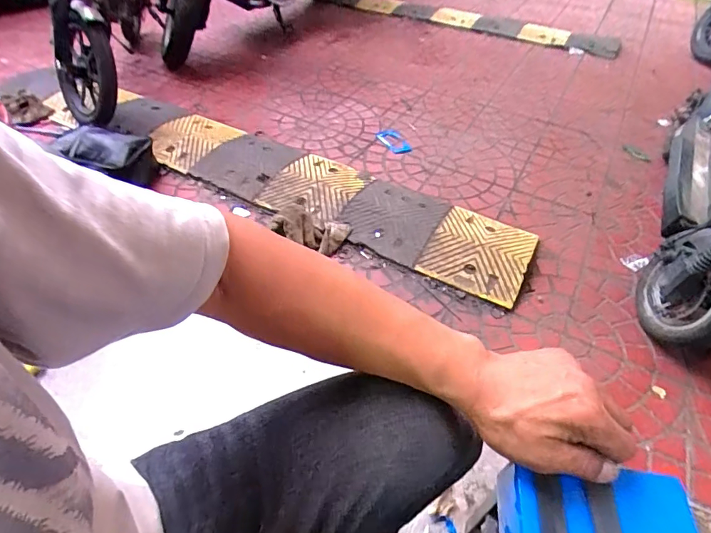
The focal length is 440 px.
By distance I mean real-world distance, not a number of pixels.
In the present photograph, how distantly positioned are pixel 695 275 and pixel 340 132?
1.148m

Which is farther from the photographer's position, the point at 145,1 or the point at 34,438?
the point at 145,1

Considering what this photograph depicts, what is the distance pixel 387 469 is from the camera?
0.357m

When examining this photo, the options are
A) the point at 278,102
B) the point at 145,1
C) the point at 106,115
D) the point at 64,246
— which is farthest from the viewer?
the point at 145,1

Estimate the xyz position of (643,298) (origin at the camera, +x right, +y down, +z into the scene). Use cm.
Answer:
(65.6, 7.2, 99.3)

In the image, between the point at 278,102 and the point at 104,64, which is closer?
the point at 104,64

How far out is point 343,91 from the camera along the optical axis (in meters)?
1.747

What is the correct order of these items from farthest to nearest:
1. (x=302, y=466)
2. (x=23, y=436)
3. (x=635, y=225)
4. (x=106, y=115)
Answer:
1. (x=106, y=115)
2. (x=635, y=225)
3. (x=302, y=466)
4. (x=23, y=436)

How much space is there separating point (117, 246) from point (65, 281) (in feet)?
0.113

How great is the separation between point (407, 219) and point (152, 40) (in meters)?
1.768

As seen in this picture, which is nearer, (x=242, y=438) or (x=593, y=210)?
(x=242, y=438)

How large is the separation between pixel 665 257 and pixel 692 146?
1.603ft

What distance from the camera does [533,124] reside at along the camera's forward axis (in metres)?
1.722

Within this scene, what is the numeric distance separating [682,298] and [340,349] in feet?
2.871

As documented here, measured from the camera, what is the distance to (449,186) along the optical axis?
1.360 meters

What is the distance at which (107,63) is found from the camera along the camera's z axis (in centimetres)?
135.5

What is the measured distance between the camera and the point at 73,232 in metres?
0.240

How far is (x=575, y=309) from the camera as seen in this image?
3.392ft

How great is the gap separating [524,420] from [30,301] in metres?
0.337

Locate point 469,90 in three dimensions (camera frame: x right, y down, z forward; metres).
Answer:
(0.507, -0.779, 1.937)

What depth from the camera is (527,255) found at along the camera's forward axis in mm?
1119

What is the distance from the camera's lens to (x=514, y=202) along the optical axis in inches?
52.54

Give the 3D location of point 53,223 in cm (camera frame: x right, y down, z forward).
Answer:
(-16.1, -2.3, 23.3)
